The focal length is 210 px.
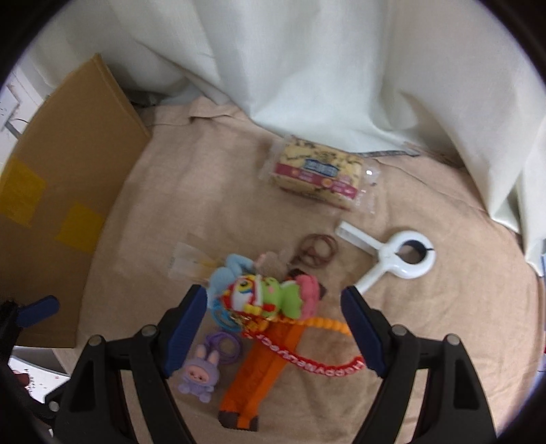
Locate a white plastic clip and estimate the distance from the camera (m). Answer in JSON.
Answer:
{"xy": [406, 256], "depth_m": 0.151}

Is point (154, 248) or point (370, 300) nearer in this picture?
point (370, 300)

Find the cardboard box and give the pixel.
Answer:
(68,191)

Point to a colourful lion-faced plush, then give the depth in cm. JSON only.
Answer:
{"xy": [266, 297], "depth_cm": 10.7}

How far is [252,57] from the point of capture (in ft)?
0.465

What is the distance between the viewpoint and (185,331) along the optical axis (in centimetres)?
7.7

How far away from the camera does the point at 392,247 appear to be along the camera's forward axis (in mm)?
146

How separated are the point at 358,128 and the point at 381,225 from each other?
11.4cm

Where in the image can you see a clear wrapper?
(188, 260)

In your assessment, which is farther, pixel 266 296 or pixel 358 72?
pixel 358 72

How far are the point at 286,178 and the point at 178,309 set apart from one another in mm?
116

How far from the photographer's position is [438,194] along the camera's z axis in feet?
0.552

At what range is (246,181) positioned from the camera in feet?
0.619

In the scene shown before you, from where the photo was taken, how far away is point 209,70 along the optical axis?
0.503ft

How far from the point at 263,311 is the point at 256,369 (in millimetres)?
50

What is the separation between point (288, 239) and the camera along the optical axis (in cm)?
16.8

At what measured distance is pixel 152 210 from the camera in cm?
18.9

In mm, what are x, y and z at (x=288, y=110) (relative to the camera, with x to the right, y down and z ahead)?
(13, -127, 197)

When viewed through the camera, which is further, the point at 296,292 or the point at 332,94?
the point at 332,94

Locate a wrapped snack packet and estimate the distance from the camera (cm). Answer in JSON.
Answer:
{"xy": [317, 174], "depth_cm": 14.9}

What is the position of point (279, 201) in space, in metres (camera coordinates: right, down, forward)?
(0.003, -0.025, 0.180)

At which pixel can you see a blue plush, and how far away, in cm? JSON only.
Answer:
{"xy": [229, 273], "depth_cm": 14.3}

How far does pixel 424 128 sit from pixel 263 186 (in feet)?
0.586
